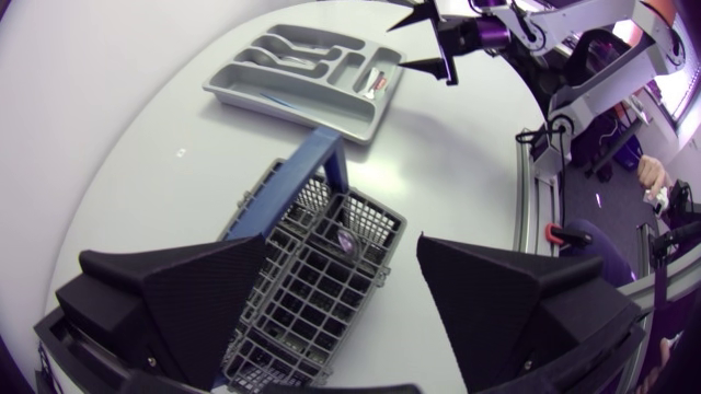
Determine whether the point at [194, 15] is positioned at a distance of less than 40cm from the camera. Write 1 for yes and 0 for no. 0
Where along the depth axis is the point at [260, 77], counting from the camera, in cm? 46.2cm
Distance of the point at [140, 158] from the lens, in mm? 414mm
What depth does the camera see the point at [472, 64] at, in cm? 55.0cm
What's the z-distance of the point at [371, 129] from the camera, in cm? 38.6cm
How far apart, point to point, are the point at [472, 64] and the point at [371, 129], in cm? 41.8cm
